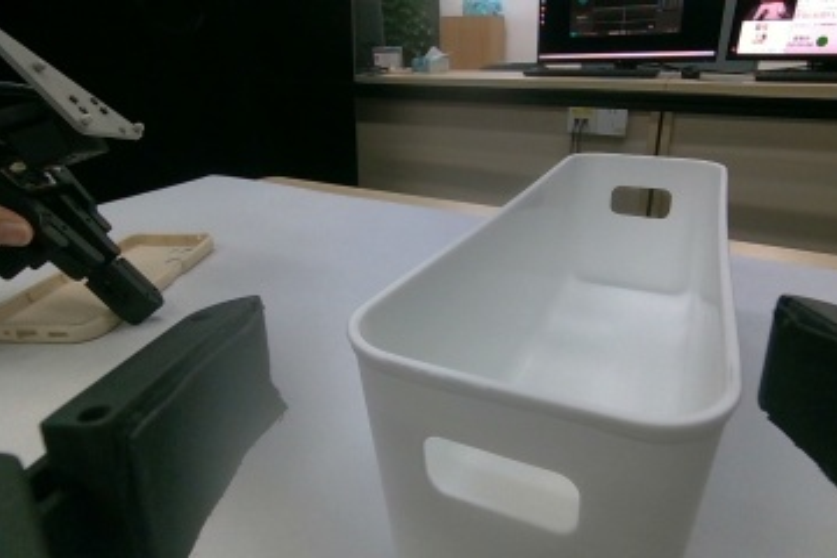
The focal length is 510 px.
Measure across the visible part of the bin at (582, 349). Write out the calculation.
Physical size ≈ 9.3 cm
Edges: (356, 355), (738, 355)
Apparent size = 738 − 356 = 382 px
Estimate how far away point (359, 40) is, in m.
2.070
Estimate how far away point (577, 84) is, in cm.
124.9
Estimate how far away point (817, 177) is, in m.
1.321
